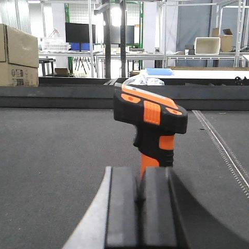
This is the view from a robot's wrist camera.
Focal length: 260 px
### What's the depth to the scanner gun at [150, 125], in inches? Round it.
12 in

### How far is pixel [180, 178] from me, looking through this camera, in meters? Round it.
0.47 m

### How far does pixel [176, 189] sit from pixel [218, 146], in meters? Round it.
0.54 m

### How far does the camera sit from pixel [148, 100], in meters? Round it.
0.31 m

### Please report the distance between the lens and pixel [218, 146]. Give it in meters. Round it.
0.60 m

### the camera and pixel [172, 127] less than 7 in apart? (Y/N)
N

